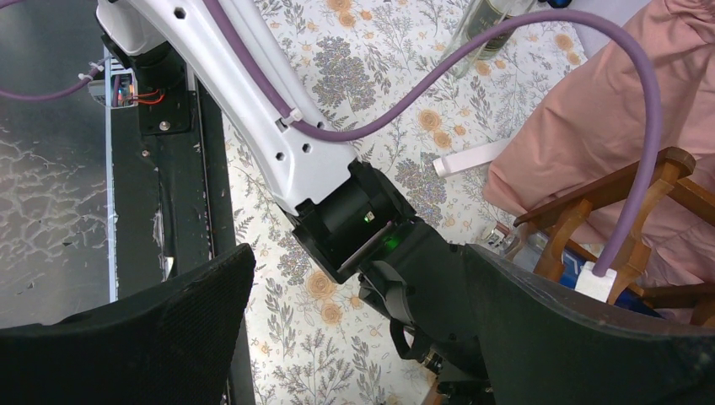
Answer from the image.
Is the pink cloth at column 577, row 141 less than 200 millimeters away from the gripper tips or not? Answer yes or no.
No.
